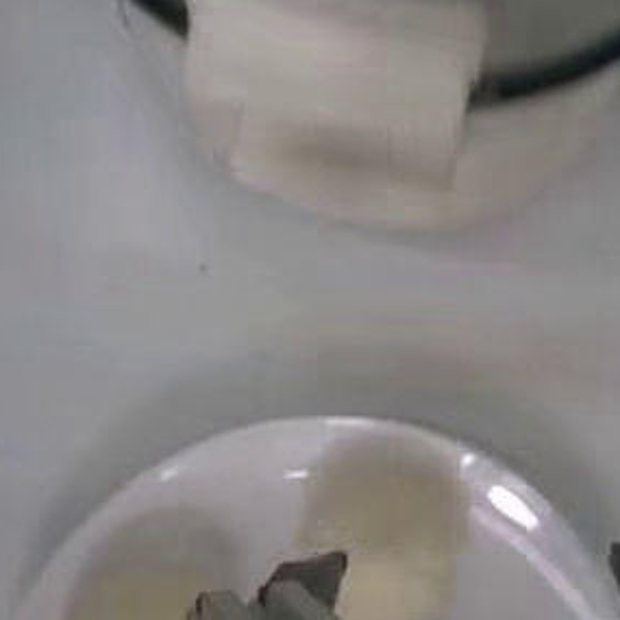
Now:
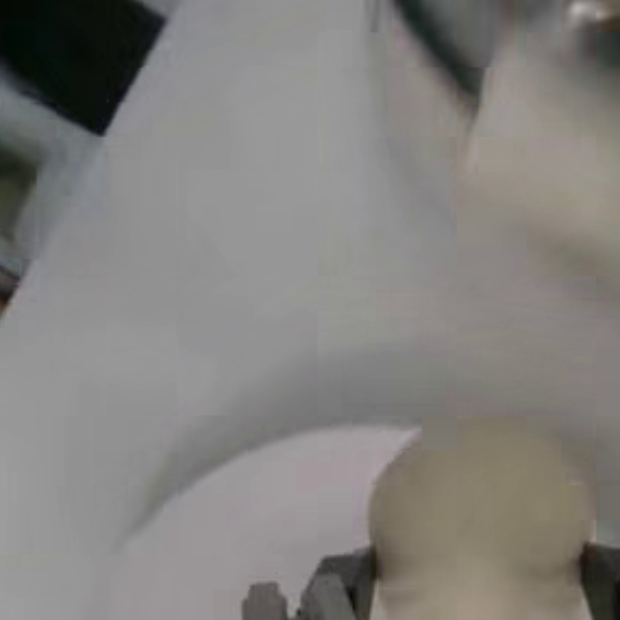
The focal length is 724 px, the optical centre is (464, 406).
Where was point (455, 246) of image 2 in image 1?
[285, 231]
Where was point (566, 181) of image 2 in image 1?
[302, 65]
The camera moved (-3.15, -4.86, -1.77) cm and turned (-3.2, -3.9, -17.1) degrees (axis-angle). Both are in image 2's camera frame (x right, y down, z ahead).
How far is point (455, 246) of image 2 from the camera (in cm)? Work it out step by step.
Same point in image 1: (285, 231)
Lens distortion: small
Corrected for the turn = (285, 231) rotated by (3.2, 3.9, 17.1) degrees = (399, 152)
Parallax in y = 152 - 246 = -94 px
Pixels from centre = 152 - 406 = -254 px
Depth = (focal length × move down - pixels from centre × move ahead) / parallax = (724 × (-4.86) - (-254) × (-1.77)) / (-94) = (-3518.64 - 449.58) / (-94) = -3968.22 / (-94) = 42.2 cm
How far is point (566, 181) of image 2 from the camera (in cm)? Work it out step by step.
Same point in image 1: (302, 65)
Lens distortion: small
Corrected for the turn = (302, 65) rotated by (3.2, 3.9, 17.1) degrees = (463, -9)
Parallax in y = -9 - 181 = -190 px
Pixels from centre = -9 - 406 = -415 px
Depth = (focal length × move down - pixels from centre × move ahead) / parallax = (724 × (-4.86) - (-415) × (-1.77)) / (-190) = (-3518.64 - 734.55) / (-190) = -4253.19 / (-190) = 22.4 cm
